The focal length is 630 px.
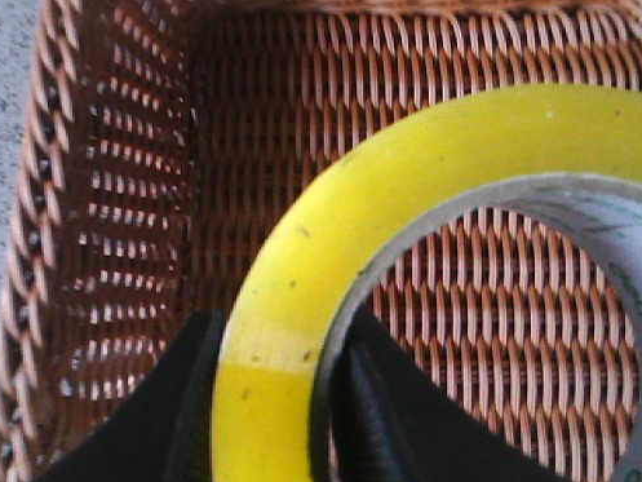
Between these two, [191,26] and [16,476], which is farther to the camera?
[191,26]

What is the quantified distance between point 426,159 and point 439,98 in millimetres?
166

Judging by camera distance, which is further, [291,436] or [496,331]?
[496,331]

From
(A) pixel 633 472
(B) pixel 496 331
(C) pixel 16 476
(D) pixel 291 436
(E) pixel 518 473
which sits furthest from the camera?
(B) pixel 496 331

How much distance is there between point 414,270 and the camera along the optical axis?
240mm

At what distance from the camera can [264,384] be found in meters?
0.09

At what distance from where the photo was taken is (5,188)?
256 mm

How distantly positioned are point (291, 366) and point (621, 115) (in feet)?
0.20

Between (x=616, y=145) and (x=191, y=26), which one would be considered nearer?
(x=616, y=145)

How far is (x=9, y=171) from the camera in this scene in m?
0.26

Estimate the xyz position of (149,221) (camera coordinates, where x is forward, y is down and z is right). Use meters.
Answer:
(0.230, -0.007, -0.063)

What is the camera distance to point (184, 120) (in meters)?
0.25

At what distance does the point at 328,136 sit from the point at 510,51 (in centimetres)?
8.1

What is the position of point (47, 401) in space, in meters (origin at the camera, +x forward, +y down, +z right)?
(0.185, 0.046, -0.079)

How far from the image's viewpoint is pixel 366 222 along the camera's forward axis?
9.3 centimetres

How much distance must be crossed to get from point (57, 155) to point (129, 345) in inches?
2.71

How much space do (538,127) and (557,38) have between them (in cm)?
18.0

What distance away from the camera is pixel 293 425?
3.61 inches

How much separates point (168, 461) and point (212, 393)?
0.079 ft

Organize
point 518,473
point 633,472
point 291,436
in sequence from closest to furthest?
point 518,473 → point 291,436 → point 633,472

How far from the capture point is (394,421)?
0.254ft

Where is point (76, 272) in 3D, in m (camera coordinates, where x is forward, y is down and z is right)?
(0.197, 0.010, -0.076)

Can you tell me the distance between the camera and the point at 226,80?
0.827 ft
